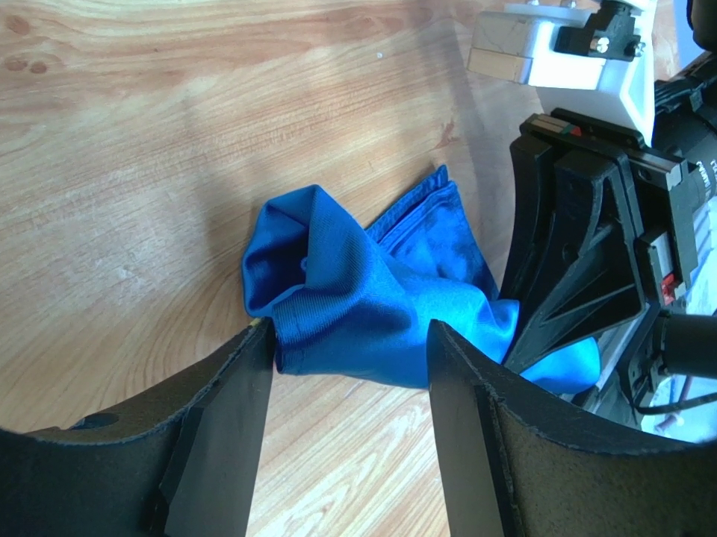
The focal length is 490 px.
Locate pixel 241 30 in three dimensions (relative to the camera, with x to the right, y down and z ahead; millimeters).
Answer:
(-43, -88, 177)

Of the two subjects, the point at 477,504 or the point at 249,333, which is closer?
the point at 477,504

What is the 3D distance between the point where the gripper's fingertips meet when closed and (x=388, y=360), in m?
0.03

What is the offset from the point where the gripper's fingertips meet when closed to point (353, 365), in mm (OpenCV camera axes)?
(1, 12, 15)

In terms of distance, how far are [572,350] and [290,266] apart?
0.617ft

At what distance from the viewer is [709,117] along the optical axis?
0.699 ft

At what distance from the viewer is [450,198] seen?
0.851 feet

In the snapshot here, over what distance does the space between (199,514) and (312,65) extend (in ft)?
0.57

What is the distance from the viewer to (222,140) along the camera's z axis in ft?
0.56

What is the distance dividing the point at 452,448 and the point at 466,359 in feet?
0.07

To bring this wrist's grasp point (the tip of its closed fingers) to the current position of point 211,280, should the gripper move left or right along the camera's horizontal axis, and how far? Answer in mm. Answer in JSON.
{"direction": "left", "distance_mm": 49}

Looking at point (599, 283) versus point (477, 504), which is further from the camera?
point (599, 283)

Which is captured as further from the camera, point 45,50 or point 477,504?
point 45,50

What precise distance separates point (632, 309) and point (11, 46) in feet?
0.89

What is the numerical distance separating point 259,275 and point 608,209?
14.9cm

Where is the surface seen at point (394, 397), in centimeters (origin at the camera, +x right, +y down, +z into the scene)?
(1.8, 6.3, 23.6)

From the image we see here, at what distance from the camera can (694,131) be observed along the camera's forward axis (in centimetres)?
21.3

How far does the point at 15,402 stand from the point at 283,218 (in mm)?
99

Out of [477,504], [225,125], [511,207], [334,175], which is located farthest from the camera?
[511,207]

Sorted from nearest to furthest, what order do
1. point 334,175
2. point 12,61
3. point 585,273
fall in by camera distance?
point 12,61, point 334,175, point 585,273

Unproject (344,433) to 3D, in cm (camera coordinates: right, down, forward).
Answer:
(-0.6, 7.3, 21.3)

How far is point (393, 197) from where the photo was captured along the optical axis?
0.23 meters

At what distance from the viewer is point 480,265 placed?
0.28 metres

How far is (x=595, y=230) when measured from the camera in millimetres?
216

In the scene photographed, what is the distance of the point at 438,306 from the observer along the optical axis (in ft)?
0.67

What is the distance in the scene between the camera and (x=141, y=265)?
6.00 inches

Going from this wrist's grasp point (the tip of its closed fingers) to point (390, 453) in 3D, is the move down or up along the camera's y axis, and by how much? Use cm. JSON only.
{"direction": "down", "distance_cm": 7.0}
